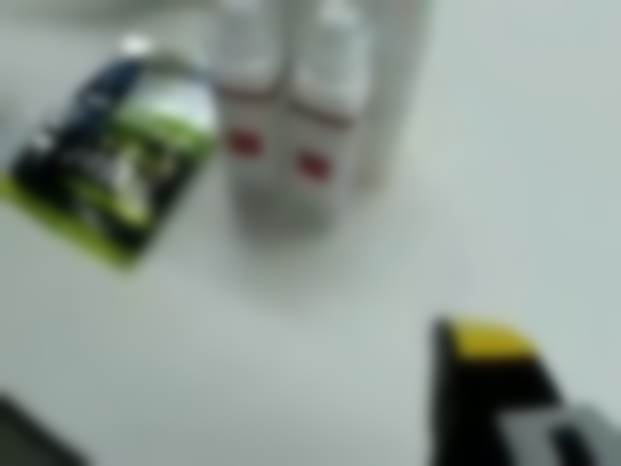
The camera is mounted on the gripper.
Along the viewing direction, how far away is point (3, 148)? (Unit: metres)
~0.240 metres

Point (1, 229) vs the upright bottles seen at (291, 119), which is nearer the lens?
the upright bottles seen at (291, 119)

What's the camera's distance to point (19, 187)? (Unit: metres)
~0.224 metres

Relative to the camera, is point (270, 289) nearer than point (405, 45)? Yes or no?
no

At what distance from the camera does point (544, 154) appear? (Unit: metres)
~0.263 metres

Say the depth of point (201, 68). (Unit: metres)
~0.280 metres

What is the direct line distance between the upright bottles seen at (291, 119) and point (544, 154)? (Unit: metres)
~0.196 metres

